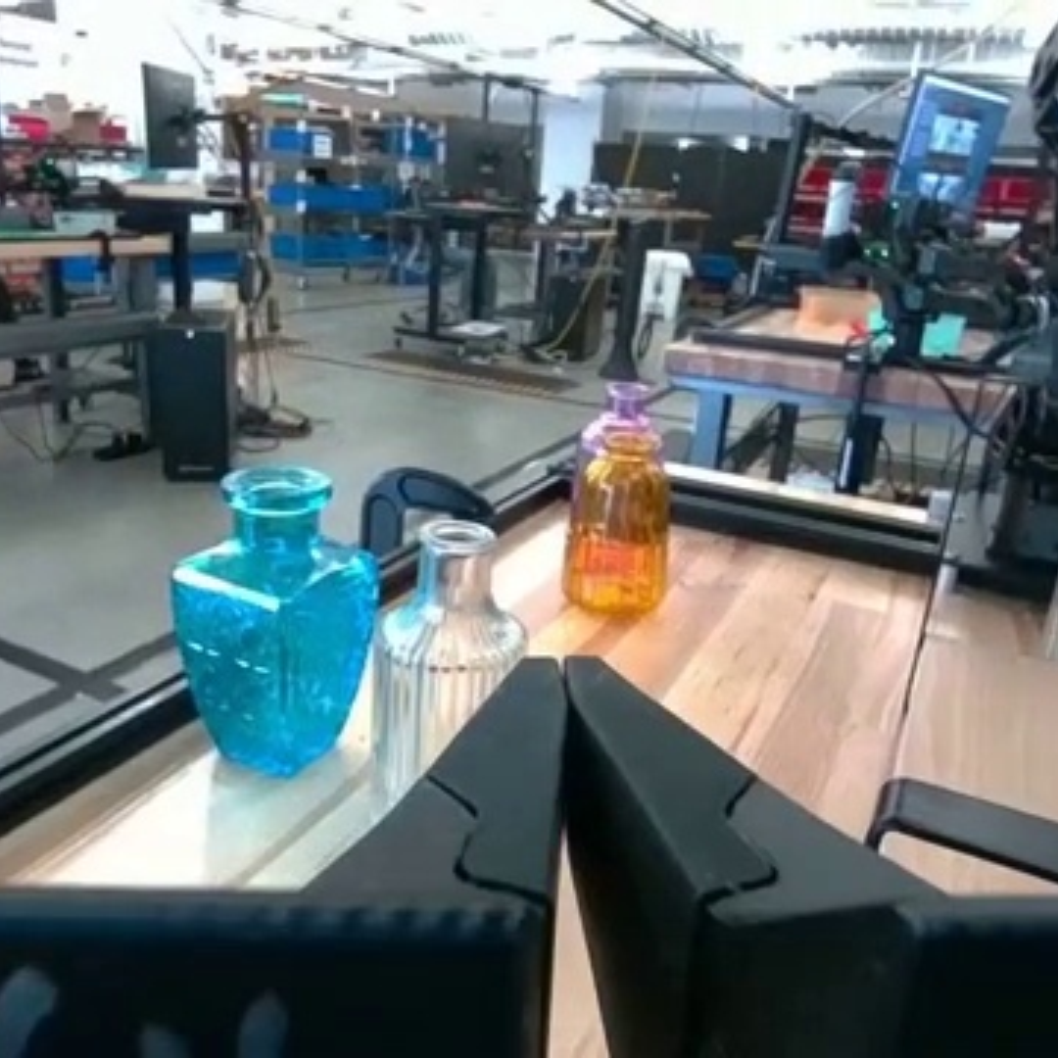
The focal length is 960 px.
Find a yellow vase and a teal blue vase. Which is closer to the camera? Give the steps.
Yellow vase: at (615, 518), depth ≈ 59.1 cm
Teal blue vase: at (277, 592), depth ≈ 38.5 cm
Compare the depths: 38.5 < 59.1
Closer: teal blue vase
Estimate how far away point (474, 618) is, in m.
0.357
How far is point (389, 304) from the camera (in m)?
6.340
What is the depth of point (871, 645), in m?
0.588
